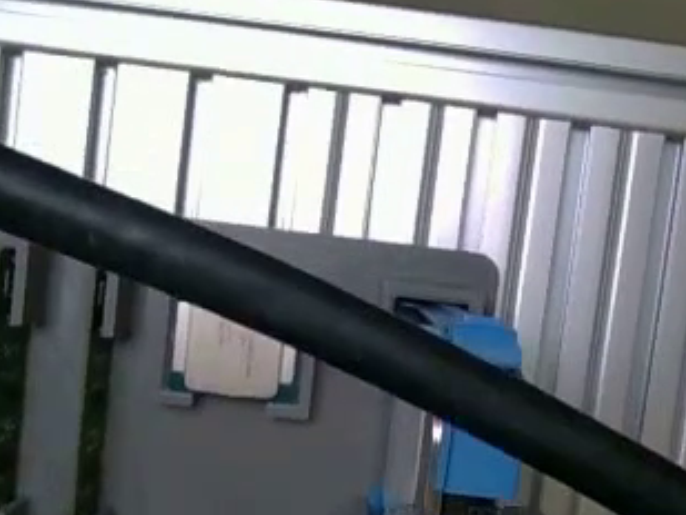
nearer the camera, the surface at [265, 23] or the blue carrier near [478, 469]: blue carrier near [478, 469]
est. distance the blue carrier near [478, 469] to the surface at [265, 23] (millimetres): 231
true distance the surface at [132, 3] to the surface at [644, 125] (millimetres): 220
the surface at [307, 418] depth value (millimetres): 353
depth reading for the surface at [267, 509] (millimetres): 363
